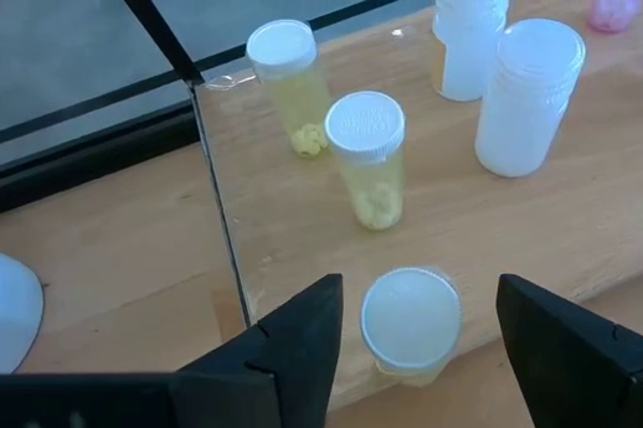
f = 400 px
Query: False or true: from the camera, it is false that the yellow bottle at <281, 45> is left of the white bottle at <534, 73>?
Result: False
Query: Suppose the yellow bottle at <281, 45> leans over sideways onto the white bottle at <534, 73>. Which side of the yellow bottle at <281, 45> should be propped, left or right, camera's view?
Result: Right
